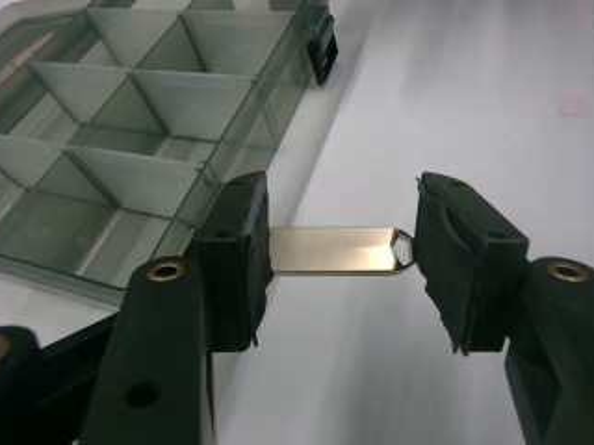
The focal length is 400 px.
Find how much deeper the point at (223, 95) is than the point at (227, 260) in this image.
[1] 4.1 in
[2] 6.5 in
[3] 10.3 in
[1] 4.1 in
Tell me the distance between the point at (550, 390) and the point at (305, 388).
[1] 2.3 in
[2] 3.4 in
[2] 3.4 in
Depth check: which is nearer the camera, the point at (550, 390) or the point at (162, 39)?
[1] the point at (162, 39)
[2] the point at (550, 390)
[2] the point at (550, 390)
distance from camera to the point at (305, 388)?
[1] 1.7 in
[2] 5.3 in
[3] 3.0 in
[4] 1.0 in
[2] 5.3 in
